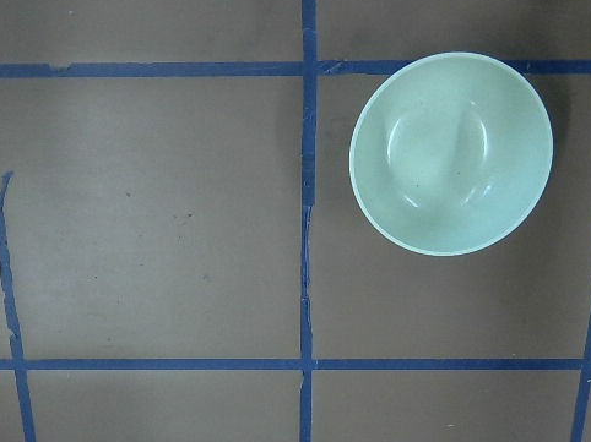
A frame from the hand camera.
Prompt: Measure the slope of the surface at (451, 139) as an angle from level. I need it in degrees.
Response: 4

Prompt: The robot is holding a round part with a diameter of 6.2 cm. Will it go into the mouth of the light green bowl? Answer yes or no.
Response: yes

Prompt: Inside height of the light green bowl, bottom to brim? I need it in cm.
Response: 5.3

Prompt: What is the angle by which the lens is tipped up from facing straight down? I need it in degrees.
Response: 13

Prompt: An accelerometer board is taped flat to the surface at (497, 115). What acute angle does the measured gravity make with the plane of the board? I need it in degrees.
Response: 30

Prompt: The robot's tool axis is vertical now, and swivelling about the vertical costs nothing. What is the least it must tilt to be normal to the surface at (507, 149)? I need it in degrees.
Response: 62

